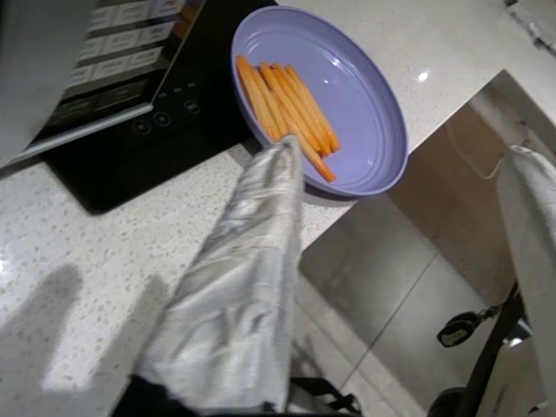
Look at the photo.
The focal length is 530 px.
Point (93,269) is it farther from camera than point (13,157)? Answer: yep
depth of point (54,404)
[meters] Answer: Depth: 0.29 m.
What's the distance from my viewpoint to point (57,187)? [meters] Answer: Depth: 0.35 m.
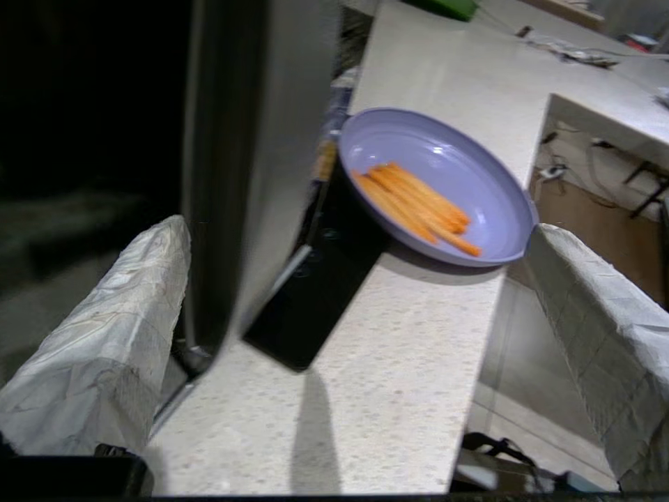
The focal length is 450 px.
Point (299,339) is it farther from camera than point (630,459)? Answer: yep
depth of point (619,319)
[meters] Answer: Depth: 0.09 m.
What's the distance from my viewpoint to point (647,430)? [meters] Answer: Depth: 0.08 m.
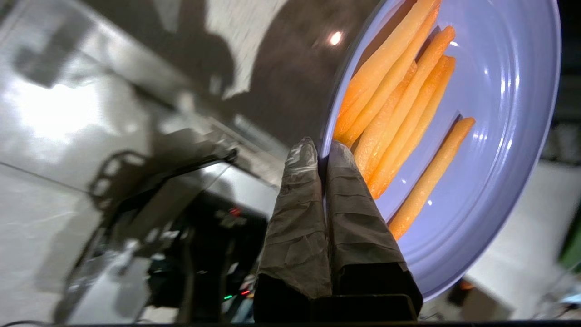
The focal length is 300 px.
Point (389,58) is it farther from camera than point (435,82)? Answer: nope
depth of point (395,131)
[meters] Answer: Depth: 0.16 m.
What's the distance from my viewpoint to point (414,22)? [meters] Answer: Depth: 0.14 m.
